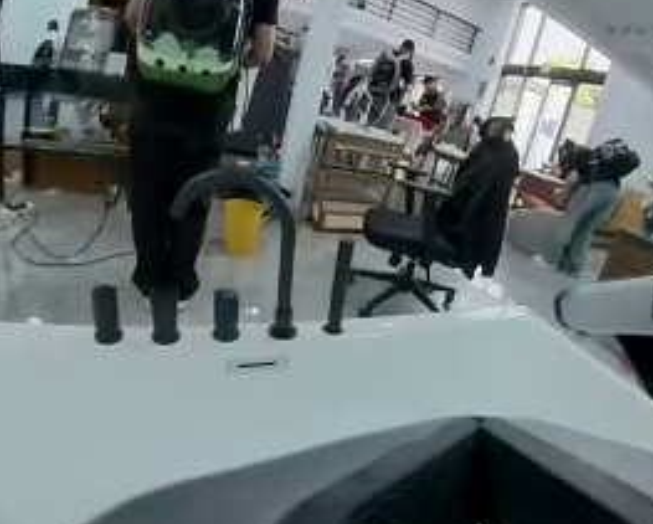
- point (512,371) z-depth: 662 mm.
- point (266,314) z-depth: 1668 mm.
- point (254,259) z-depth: 2085 mm.
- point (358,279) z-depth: 2015 mm.
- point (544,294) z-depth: 2257 mm.
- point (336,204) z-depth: 2670 mm.
